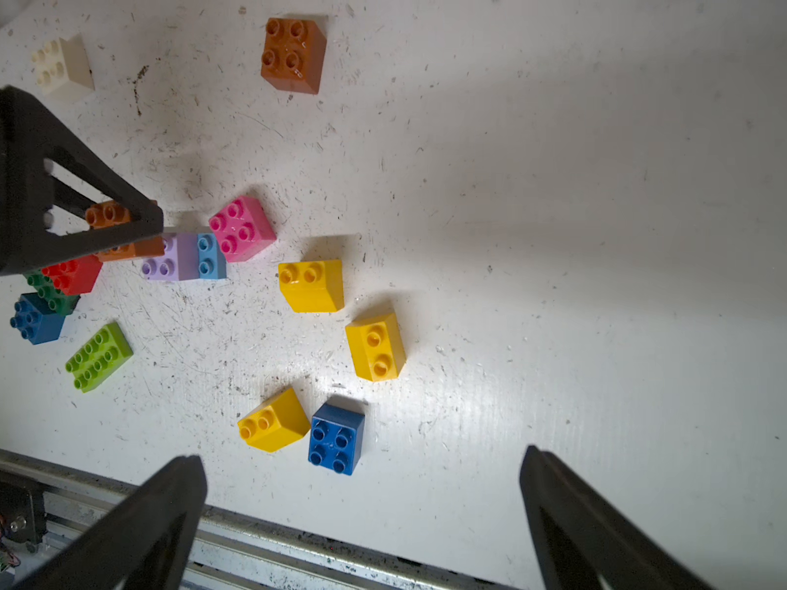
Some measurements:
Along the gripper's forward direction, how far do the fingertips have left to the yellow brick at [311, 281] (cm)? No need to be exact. approx. 11 centimetres
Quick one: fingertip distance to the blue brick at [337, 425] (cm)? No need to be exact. approx. 12 centimetres
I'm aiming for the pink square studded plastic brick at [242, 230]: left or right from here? left
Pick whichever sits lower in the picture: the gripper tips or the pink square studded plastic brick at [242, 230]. the gripper tips
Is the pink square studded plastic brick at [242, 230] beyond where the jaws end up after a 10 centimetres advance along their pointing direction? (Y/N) Y
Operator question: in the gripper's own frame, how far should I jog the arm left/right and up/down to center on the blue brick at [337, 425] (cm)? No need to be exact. 1 centimetre left, then 8 centimetres down
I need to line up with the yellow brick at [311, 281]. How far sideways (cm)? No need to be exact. 3 centimetres left
